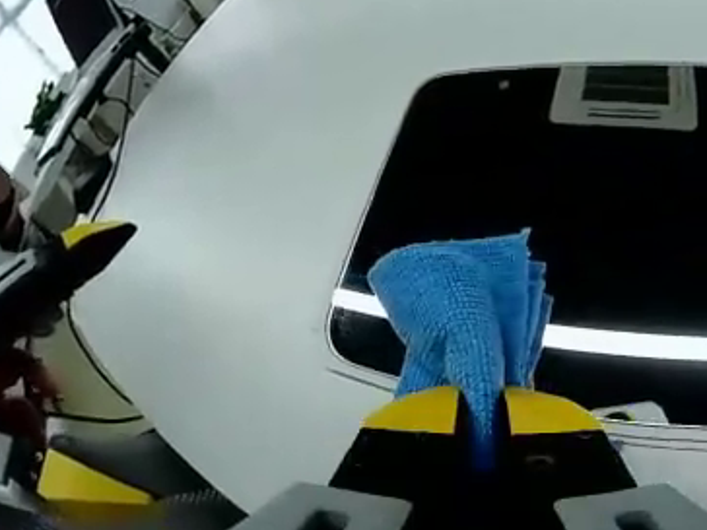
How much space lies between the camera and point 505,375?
4.36 inches

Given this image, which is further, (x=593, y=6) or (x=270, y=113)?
(x=270, y=113)

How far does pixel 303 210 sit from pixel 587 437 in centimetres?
19.4

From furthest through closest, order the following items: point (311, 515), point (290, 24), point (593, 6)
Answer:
point (290, 24)
point (593, 6)
point (311, 515)

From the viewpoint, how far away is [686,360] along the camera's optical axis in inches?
3.87

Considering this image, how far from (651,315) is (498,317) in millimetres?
56

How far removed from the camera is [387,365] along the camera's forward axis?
16.4 centimetres

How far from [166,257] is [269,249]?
0.12 m

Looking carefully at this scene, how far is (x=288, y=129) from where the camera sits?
0.28m

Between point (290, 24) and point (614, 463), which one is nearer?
point (614, 463)

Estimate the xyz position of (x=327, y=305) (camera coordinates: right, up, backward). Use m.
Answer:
(-0.013, -0.020, -0.199)

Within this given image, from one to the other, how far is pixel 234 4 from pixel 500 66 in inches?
25.17

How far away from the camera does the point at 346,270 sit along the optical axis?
197 mm

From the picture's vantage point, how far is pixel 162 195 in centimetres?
36.9

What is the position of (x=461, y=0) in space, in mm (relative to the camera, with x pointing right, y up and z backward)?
(72, 197, -252)

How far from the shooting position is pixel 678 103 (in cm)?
12.8

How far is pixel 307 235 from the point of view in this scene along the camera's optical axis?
0.743 ft

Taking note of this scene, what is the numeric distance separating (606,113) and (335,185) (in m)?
0.15

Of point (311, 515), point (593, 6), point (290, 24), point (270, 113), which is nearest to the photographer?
point (311, 515)

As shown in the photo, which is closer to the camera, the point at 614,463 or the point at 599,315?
the point at 614,463

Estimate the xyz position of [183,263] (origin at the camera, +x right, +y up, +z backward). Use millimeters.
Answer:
(-129, -2, -290)

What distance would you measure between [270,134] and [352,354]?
190mm

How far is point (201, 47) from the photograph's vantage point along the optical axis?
582 millimetres
